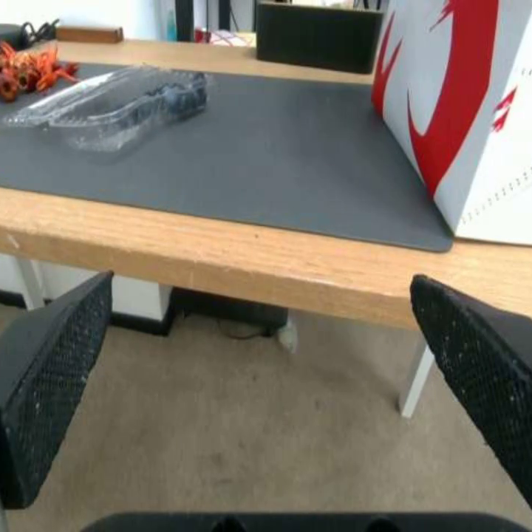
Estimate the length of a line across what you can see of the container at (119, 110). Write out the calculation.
Physical span: about 21.4 cm
Endpoints: (42, 134), (208, 83)
Span in the image = sqrt((208 - 42)^2 + (134 - 83)^2) = 174 px
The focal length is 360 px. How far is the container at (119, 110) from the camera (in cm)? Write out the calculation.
Distance from the camera = focal length * physical span / span in the image = 360 * 21.4 / 174 = 44.3 cm
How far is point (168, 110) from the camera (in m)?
0.45
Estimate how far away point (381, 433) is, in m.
1.06
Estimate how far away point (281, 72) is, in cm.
67.1
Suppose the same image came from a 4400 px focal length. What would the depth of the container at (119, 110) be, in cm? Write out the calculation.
Distance from the camera = focal length * physical span / span in the image = 4400 * 21.4 / 174 = 541.1 cm
